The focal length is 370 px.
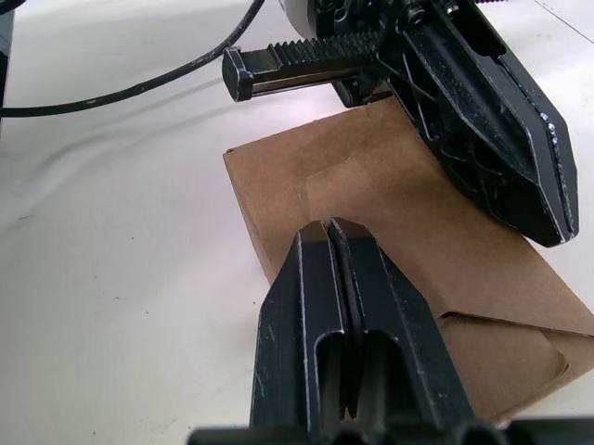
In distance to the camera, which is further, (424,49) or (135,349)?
(135,349)

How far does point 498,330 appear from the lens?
0.087m

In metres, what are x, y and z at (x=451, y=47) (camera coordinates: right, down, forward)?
(0.041, -0.046, 0.096)

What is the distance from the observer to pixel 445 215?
10.5 centimetres

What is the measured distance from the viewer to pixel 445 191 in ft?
0.355

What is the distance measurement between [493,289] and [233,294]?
0.314ft

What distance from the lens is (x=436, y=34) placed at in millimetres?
99

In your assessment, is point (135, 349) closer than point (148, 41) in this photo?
Yes

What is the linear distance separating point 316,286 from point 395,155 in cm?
6.5

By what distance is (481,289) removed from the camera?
92mm

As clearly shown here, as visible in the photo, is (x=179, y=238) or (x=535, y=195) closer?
(x=535, y=195)

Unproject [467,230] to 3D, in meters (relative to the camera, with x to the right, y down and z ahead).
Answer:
(0.048, 0.002, 0.102)

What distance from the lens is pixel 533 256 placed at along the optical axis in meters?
0.098

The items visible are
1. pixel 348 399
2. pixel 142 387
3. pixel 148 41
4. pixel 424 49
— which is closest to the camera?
pixel 348 399

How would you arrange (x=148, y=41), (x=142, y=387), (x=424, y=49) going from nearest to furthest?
1. (x=424, y=49)
2. (x=142, y=387)
3. (x=148, y=41)

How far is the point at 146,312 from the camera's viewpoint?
0.149 m

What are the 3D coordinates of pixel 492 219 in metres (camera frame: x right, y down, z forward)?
(0.055, -0.001, 0.103)

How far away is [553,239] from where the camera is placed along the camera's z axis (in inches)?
3.50

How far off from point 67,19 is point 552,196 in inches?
12.99

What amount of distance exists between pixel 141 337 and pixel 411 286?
0.383ft

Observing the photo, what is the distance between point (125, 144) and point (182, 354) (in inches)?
4.81

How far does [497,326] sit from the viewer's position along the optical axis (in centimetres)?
8.8

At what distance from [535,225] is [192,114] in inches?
6.97
